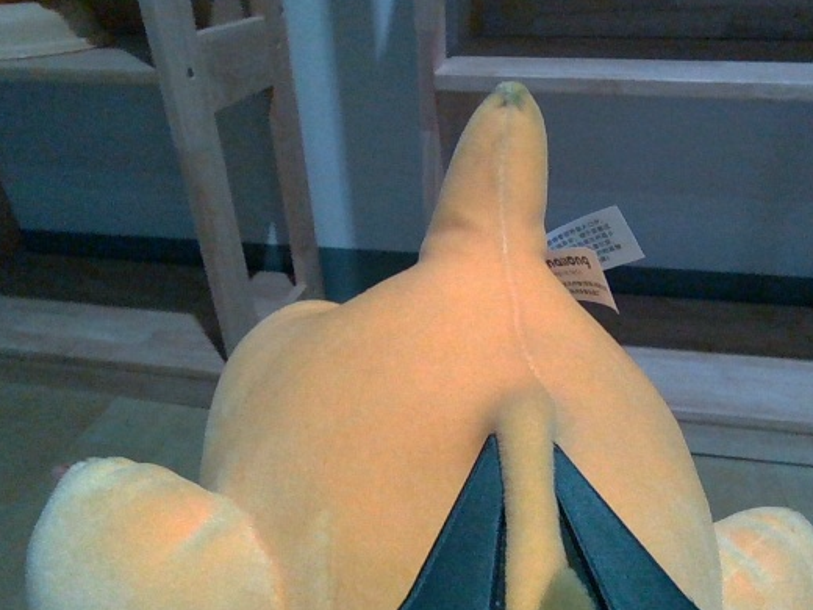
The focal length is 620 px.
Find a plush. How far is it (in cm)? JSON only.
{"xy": [261, 574], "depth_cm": 11.8}
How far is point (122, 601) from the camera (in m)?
0.111
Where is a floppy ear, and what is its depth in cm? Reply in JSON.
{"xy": [154, 587], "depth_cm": 11.3}
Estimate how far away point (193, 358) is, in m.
0.904
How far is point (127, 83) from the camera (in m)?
0.698
